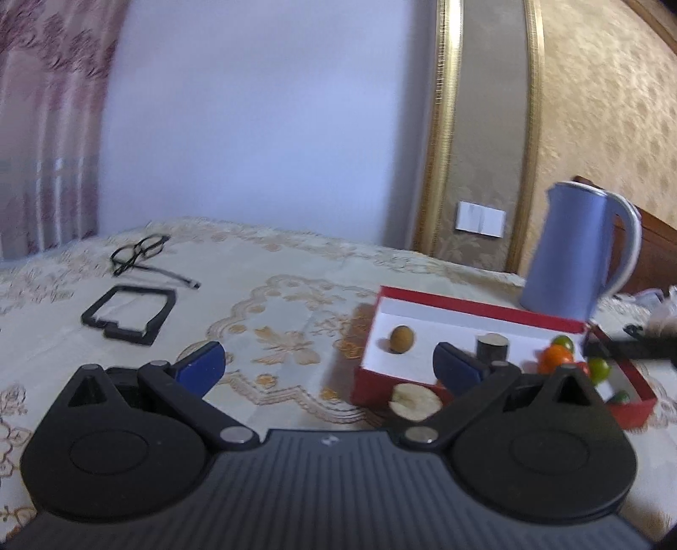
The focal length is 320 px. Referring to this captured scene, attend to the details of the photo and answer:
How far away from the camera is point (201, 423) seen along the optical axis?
0.203 ft

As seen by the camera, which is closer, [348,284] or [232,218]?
[348,284]

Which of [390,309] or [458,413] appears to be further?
[390,309]

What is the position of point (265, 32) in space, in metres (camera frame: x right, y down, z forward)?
(-0.220, -0.810, 0.847)

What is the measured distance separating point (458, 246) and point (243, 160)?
747 mm

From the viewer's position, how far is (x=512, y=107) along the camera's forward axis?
81.5 cm

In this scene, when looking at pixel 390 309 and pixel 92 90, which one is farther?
pixel 92 90

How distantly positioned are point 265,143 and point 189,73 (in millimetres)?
409

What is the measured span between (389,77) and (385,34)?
17.2 cm

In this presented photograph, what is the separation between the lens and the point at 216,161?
0.972 metres

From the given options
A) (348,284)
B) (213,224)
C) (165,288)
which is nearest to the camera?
(165,288)

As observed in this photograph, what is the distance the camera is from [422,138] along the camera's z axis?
92.1 centimetres

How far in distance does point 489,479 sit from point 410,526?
0.058 ft

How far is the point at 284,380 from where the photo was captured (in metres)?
0.235

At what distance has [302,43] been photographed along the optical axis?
86.0cm

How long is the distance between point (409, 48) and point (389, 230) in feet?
2.103

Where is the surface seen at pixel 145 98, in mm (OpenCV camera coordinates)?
(-680, -629, 901)

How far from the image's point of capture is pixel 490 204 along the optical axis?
902 millimetres

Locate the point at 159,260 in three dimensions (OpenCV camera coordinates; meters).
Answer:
(-0.272, -0.012, 0.455)

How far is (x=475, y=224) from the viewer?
3.005 ft

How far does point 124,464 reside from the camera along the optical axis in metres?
0.042

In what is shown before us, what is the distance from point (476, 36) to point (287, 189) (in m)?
0.847

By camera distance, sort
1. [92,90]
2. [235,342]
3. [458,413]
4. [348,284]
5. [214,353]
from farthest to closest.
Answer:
[92,90] → [348,284] → [235,342] → [214,353] → [458,413]
